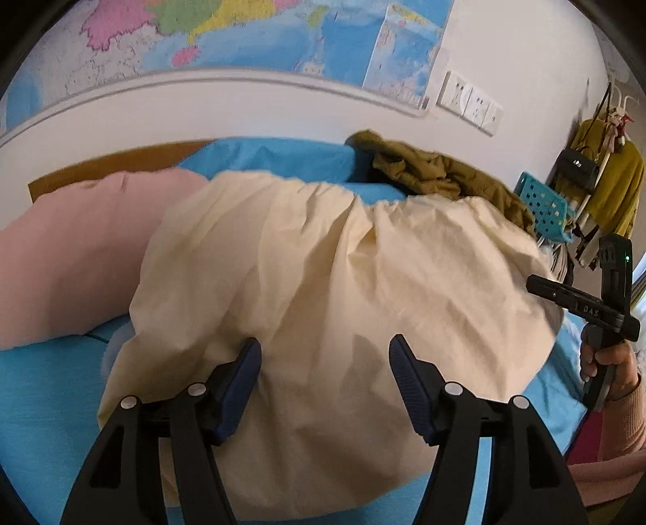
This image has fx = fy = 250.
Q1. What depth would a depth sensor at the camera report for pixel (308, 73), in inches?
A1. approx. 10.6 in

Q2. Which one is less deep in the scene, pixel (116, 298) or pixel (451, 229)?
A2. pixel (116, 298)

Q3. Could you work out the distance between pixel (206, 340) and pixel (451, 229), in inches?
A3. approx. 8.1 in

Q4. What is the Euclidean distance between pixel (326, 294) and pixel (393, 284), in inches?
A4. approx. 1.8 in

